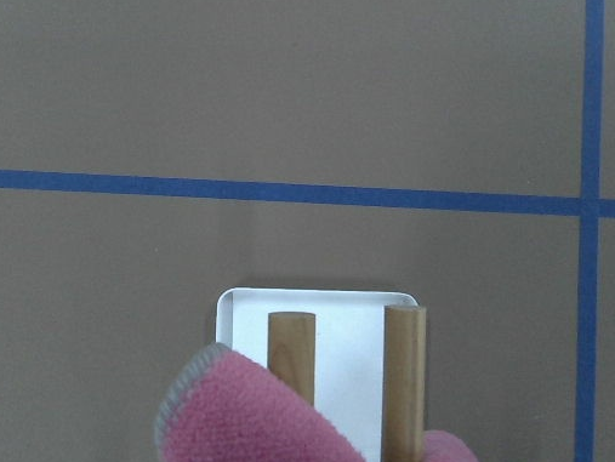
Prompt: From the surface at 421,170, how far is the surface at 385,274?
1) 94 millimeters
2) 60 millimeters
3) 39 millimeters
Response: 2

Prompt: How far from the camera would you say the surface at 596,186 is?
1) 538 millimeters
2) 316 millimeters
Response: 2

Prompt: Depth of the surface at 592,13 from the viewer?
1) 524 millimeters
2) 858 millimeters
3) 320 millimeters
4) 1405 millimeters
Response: 3

